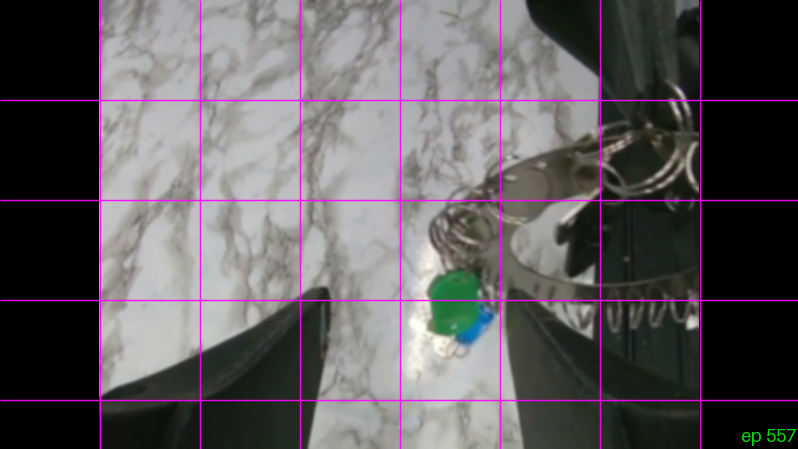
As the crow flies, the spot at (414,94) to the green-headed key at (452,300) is 45.2 centimetres.
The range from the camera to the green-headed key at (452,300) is 20.3 centimetres.
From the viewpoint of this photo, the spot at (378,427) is 43.7 centimetres away.
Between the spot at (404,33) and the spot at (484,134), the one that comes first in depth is the spot at (484,134).
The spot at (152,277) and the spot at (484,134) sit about 39.8 centimetres from each other.
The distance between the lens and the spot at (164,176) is 60.0 centimetres.
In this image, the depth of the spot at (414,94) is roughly 61.2 centimetres.
